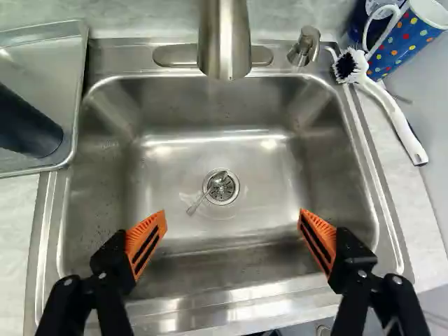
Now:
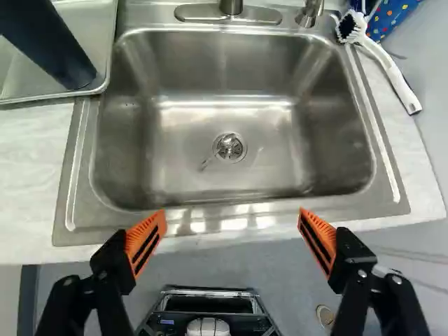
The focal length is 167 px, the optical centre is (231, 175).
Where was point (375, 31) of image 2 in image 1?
[377, 69]
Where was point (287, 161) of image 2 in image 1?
[282, 200]
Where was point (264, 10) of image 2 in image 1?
[252, 49]
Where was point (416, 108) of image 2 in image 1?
[421, 160]
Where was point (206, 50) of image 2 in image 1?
[191, 93]
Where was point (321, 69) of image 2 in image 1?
[317, 109]
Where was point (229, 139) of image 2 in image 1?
[221, 177]
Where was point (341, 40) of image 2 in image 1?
[339, 80]
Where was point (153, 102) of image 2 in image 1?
[136, 143]
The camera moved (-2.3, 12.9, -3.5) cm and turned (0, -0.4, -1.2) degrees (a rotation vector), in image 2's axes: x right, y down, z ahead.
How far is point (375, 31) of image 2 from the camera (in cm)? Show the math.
Match in image 1: (377, 69)
Lens distortion: too large to triangulate
Depth ≈ 39.9 cm
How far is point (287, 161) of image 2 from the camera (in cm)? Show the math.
Match in image 1: (282, 200)
Lens distortion: small
Corrected for the turn = (282, 200) rotated by (0, 0.4, 1.2) degrees = (283, 201)
Shift in y = 201 - 161 = 40 px
Pixels from centre = 201 - 175 = 26 px
Depth = (focal length × move down - pixels from centre × move ahead) / shift = (167 × 12.9 - 26 × (-3.5)) / 40 = (2154.3 - (-91)) / 40 = 2245.3 / 40 = 56.1 cm
